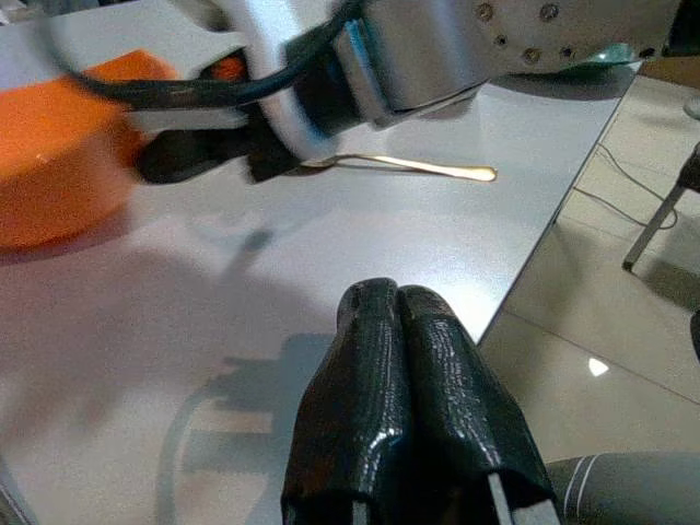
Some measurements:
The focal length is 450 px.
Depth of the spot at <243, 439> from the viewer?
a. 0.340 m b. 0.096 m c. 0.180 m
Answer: c
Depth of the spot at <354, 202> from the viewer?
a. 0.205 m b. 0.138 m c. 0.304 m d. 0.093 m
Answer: c
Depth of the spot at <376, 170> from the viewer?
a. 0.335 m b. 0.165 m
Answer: a
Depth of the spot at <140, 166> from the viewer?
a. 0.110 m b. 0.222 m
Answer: b
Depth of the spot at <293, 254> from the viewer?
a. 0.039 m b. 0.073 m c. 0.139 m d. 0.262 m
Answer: d
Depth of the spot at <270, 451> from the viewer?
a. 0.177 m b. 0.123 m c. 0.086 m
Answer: a
